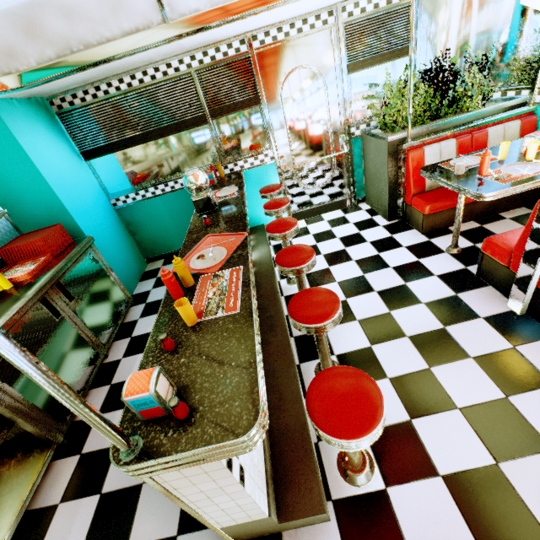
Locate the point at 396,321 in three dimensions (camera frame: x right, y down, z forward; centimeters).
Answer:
(121, 50, 259)

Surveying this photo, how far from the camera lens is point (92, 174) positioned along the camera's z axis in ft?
13.5

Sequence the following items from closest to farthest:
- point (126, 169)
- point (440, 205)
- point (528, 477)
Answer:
point (528, 477), point (440, 205), point (126, 169)

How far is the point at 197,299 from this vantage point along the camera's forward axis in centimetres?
170

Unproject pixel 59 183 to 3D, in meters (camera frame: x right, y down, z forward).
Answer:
(-2.64, -1.08, 3.38)

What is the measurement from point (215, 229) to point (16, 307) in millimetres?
1798

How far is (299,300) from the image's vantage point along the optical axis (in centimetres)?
193

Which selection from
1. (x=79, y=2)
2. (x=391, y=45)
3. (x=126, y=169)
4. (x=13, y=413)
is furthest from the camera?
(x=126, y=169)

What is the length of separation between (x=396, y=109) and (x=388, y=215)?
1387 millimetres

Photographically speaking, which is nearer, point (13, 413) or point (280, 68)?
point (13, 413)

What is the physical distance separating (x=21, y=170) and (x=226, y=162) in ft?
8.26

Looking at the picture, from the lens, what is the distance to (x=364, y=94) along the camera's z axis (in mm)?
3973

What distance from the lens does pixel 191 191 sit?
2783mm

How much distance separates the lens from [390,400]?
80.0 inches

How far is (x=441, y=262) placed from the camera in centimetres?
309

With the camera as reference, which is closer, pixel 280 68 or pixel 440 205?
pixel 440 205

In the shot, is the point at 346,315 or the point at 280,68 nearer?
the point at 346,315

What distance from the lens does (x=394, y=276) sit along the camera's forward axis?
10.2ft

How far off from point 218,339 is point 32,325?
2122 millimetres

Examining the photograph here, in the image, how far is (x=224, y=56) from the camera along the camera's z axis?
11.6 feet

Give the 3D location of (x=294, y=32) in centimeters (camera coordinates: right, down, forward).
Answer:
(31, -306, 348)

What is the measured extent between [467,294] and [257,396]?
253 centimetres

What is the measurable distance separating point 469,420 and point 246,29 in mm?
4512
